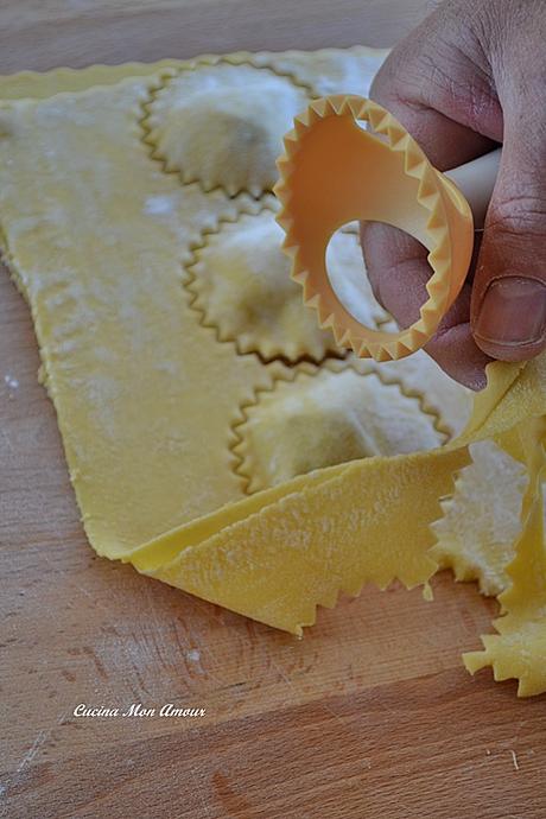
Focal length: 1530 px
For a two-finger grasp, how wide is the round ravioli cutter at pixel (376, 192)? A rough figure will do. 58 millimeters
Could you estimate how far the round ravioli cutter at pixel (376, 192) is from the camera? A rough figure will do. 345 millimeters
